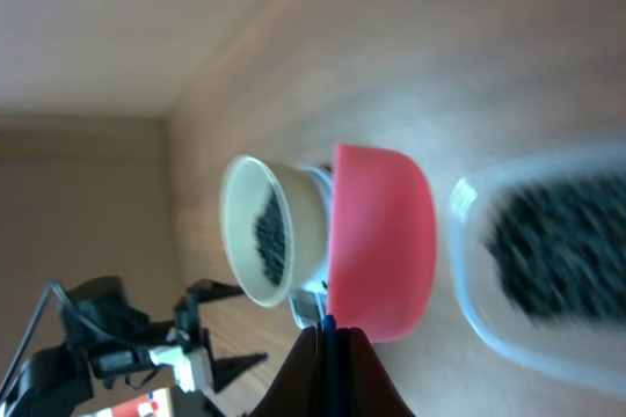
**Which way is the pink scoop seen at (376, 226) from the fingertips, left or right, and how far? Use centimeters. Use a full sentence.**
To be in line with the pink scoop seen at (376, 226), the fingertips should slide 1.3 centimeters to the right.

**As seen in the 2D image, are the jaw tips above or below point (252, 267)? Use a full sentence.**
The jaw tips appear below point (252, 267) in the 2D image.

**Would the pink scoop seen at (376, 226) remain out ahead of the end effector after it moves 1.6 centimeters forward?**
Yes.

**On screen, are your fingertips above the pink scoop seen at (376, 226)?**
No.

